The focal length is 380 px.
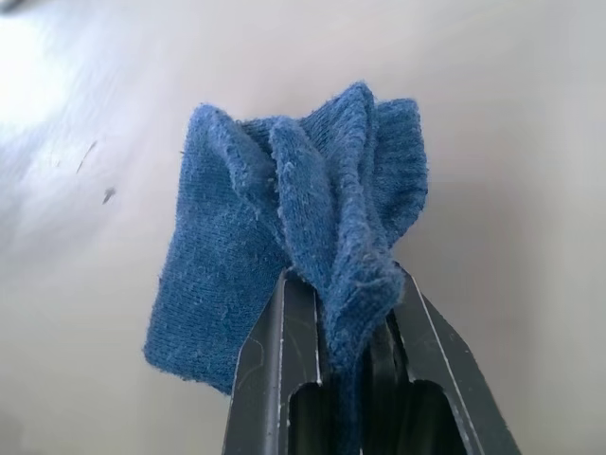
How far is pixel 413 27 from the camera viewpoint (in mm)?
153

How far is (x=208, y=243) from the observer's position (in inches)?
4.33

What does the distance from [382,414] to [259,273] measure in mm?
52

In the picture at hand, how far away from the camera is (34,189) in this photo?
0.214m

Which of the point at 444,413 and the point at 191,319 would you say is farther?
the point at 191,319

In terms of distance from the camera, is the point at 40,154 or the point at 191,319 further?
the point at 40,154

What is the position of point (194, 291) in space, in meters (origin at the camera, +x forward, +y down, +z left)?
(0.107, 0.018, 0.030)

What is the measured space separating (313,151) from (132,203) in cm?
12.2

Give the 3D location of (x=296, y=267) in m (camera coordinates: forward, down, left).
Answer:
(0.075, 0.008, 0.000)

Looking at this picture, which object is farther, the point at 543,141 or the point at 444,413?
the point at 543,141

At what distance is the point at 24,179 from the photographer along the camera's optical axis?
0.221m

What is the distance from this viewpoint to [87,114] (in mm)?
219

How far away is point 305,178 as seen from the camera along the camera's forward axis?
0.263ft

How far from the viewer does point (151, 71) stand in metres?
0.209

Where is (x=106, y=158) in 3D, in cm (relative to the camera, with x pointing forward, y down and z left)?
(19.8, -3.7, 10.2)

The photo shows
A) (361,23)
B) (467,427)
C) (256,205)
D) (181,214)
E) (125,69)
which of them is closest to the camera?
(467,427)

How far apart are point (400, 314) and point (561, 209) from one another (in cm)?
7.8

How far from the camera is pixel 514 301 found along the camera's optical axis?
105mm

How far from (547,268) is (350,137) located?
70mm

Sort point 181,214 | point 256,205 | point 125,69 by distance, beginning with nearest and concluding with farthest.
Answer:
point 256,205 → point 181,214 → point 125,69

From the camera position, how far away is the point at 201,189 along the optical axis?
114 millimetres

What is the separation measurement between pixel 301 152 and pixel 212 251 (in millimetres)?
42

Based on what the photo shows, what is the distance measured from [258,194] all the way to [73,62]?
0.769 feet
